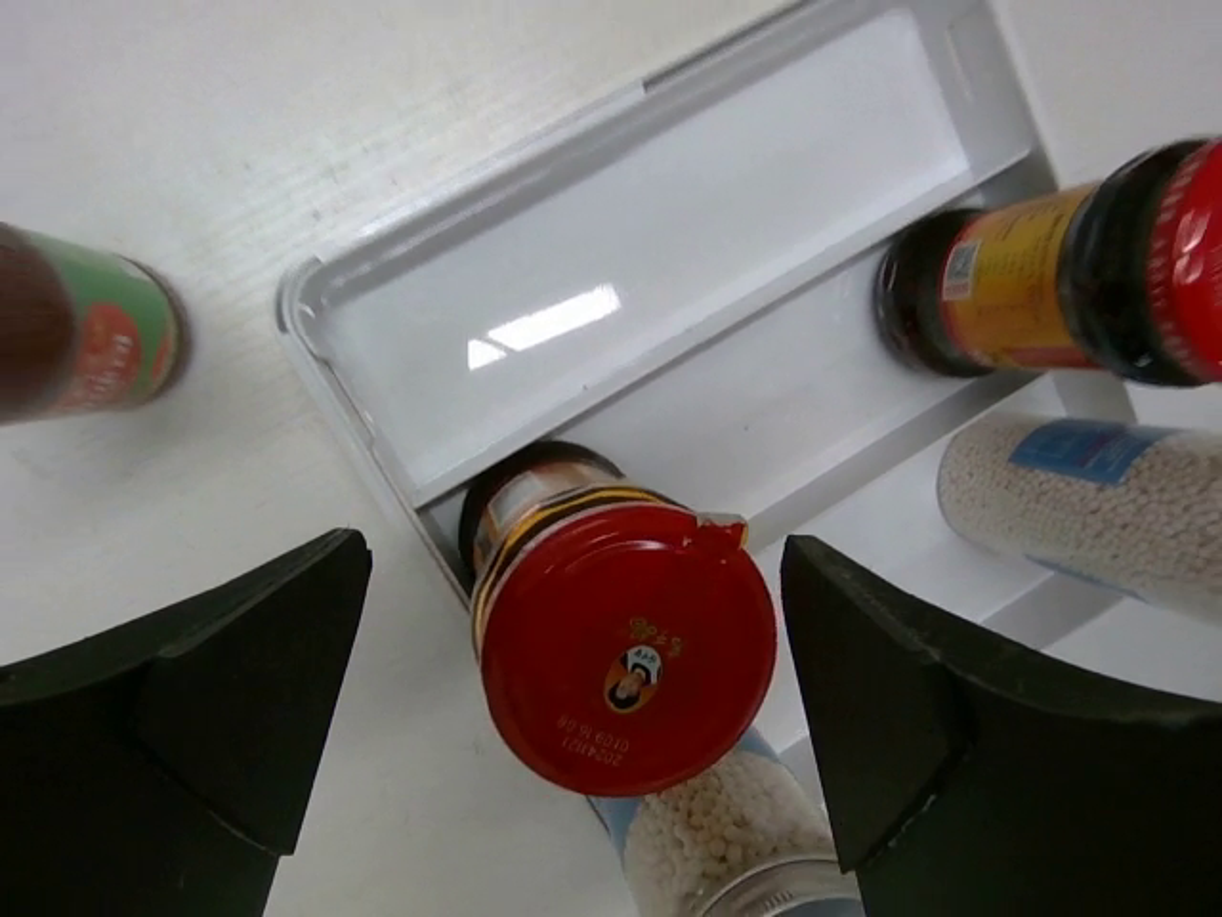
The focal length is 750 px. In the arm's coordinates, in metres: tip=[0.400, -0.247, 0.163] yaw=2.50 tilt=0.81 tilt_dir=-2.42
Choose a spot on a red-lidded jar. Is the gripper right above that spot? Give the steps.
Red-lidded jar: at (629, 648)
Going straight down, the gripper lands at: (566, 546)
Error right in the image: about 0.013 m
Error up in the image: about -0.023 m
Image right, in the arm's axes = (cos(yaw), sin(yaw)) = (cos(2.50), sin(2.50)) = (-0.801, 0.598)
Image up, in the arm's axes = (-sin(yaw), cos(yaw)) = (-0.598, -0.801)
Move = error right * image right + error up * image up = 0.013 * (-0.801, 0.598) + (-0.023) * (-0.598, -0.801) = (0.003, 0.026) m
Goal = tip + move = (0.400, -0.247) + (0.003, 0.026) = (0.403, -0.221) m
Distance to move = sqrt(0.003^2 + 0.026^2) = 0.026 m
Lined up (within 0.02 m)? 0.026 >= 0.02, so no
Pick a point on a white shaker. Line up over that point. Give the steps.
White shaker: at (736, 862)
Going straight down, the gripper lands at: (566, 546)
Error right in the image: about 0.041 m
Error up in the image: about -0.079 m
Image right, in the arm's axes = (cos(yaw), sin(yaw)) = (cos(2.50), sin(2.50)) = (-0.801, 0.598)
Image up, in the arm's axes = (-sin(yaw), cos(yaw)) = (-0.598, -0.801)
Move = error right * image right + error up * image up = 0.041 * (-0.801, 0.598) + (-0.079) * (-0.598, -0.801) = (0.014, 0.088) m
Goal = tip + move = (0.400, -0.247) + (0.014, 0.088) = (0.414, -0.159) m
Distance to move = sqrt(0.014^2 + 0.088^2) = 0.089 m
Already lined up (within 0.02 m)? 0.089 >= 0.02, so no
